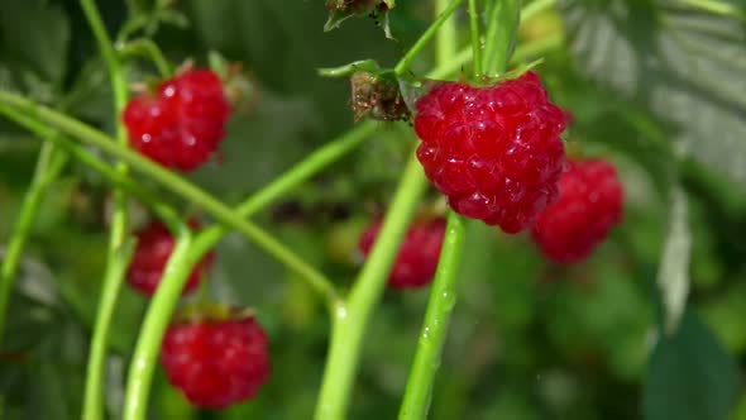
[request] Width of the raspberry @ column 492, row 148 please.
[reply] 1.9 cm.
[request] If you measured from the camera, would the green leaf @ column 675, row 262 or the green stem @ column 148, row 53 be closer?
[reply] The green stem.
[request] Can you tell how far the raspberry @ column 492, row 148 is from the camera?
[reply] 24.0 cm.
